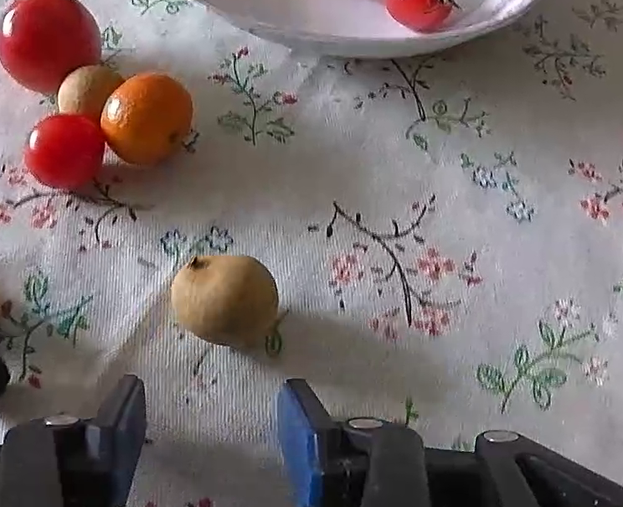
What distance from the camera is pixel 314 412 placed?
0.111m

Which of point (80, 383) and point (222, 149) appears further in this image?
point (222, 149)

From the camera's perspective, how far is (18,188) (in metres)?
0.208

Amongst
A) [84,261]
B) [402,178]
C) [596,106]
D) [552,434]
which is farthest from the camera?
[596,106]

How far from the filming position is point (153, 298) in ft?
0.620

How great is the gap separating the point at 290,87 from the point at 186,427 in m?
0.138

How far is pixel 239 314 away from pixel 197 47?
0.449ft

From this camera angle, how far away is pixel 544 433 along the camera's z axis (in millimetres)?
168

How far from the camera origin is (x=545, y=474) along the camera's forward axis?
0.079 m

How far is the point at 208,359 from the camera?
0.588 ft

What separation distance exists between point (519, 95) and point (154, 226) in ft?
0.509

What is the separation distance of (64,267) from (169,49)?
0.359 ft

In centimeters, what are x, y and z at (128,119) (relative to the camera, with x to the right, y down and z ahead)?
(-5.9, -4.4, 19.5)

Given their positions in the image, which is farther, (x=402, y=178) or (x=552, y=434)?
(x=402, y=178)

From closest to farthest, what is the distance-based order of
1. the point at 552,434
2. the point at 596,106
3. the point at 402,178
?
the point at 552,434 < the point at 402,178 < the point at 596,106

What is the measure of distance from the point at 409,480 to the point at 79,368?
125 mm

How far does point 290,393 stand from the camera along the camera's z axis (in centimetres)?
12.2

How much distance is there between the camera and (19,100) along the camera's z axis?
0.756 ft

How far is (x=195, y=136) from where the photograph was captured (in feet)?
0.740

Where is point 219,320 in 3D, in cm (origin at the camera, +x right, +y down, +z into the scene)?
(-2.4, 1.8, 16.5)

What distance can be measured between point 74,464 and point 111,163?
0.149 metres

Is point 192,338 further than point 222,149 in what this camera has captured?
No

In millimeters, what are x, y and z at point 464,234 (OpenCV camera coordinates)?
(52, -6, 206)
